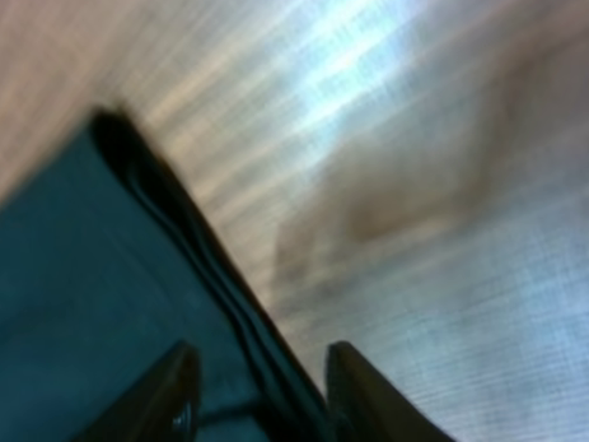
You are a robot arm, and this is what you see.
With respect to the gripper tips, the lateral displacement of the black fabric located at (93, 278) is 0.065 metres left.
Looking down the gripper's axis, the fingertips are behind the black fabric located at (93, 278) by 0.062 metres.
